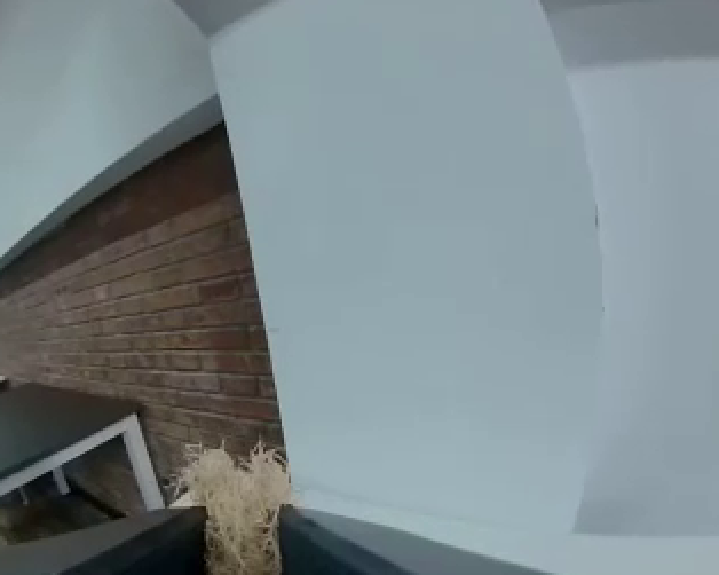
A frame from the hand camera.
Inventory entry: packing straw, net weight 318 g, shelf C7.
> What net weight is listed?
The listed net weight is 318 g.
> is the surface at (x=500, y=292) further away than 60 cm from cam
No.
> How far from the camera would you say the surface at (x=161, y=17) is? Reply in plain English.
It's about 51 cm away.
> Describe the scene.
A clump of pale, straw-like strands sits between two dark gripper fingers at the bottom of the view. Large plain white surfaces fill the middle and right. On the left there is a brick wall with a dark-topped, white-framed table in front of it.
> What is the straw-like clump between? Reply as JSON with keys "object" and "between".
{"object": "straw-like clump", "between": "two dark gripper fingers"}
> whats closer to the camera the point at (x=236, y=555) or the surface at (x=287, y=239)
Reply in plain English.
The closer one is the point at (x=236, y=555).
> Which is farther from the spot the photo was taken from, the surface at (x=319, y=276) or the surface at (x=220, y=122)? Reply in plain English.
The surface at (x=220, y=122) is farther.
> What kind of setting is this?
It looks like an indoor room with plain white surfaces and a brick wall.
